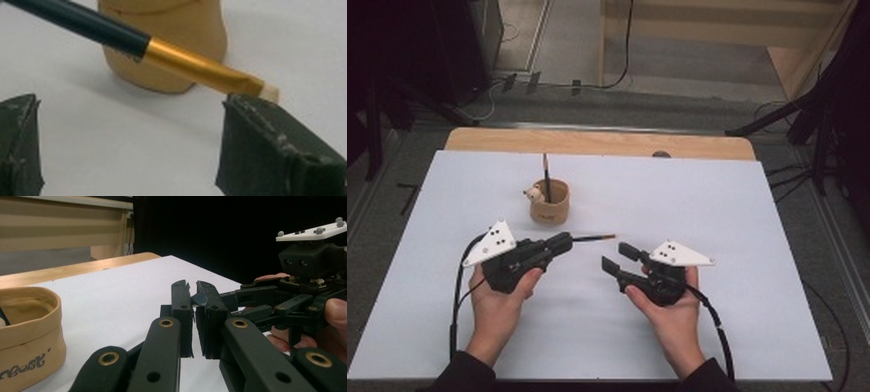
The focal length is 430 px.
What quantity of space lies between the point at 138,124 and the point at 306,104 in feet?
0.311

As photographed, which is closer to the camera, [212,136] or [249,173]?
[249,173]

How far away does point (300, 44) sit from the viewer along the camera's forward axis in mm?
301

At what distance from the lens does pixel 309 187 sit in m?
0.079

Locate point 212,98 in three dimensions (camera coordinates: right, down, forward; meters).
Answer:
(0.023, 0.001, 0.268)

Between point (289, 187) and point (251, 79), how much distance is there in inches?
1.89

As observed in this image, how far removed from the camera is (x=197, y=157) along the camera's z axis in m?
0.229

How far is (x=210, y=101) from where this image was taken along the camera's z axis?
267mm

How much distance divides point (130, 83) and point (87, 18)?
0.179m

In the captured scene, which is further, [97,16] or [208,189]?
[208,189]

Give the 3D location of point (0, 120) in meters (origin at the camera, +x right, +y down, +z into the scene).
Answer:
(-0.038, 0.005, 0.089)

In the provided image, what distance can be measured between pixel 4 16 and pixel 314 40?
12.80 inches

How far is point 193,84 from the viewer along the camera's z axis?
0.284m

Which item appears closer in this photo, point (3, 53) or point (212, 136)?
point (212, 136)

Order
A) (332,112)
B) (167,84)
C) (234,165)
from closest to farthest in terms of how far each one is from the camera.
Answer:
(234,165), (332,112), (167,84)

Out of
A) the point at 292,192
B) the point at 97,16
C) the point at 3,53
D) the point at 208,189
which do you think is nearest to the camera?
the point at 292,192

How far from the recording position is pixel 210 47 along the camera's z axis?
0.273 meters

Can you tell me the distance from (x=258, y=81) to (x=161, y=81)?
0.148 metres

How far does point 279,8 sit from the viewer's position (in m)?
0.346

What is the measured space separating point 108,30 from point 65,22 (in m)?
0.013

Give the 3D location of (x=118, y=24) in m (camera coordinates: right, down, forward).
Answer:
(-0.016, -0.021, 0.123)

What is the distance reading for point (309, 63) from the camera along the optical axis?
0.281 m

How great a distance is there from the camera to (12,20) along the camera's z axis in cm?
44.6
